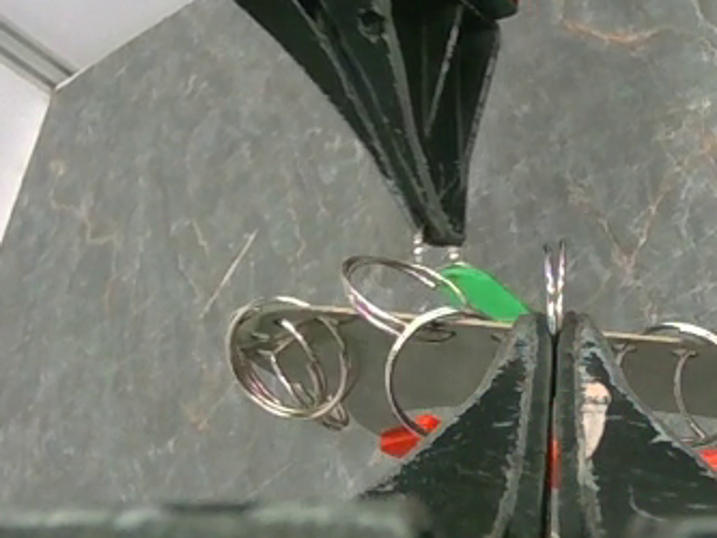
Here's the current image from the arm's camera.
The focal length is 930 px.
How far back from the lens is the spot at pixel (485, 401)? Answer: 4.2 inches
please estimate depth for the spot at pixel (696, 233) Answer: 17.1 inches
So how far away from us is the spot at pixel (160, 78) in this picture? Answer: 35.8 inches
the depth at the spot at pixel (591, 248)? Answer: 18.7 inches
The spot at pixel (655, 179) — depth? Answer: 18.4 inches
